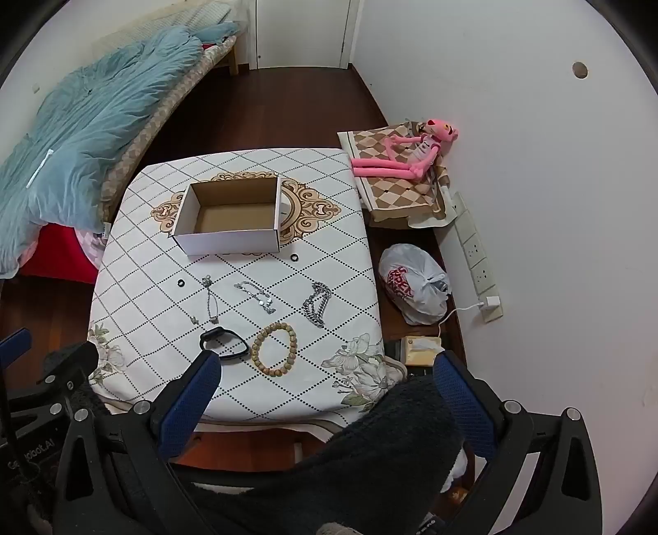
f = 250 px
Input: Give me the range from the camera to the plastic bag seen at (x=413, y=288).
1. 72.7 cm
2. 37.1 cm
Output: 1
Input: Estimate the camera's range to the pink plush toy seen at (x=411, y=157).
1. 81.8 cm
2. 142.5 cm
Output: 1
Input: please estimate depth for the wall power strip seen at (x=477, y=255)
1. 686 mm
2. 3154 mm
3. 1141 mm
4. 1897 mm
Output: 1
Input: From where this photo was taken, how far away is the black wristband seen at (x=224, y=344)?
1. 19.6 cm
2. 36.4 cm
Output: 2
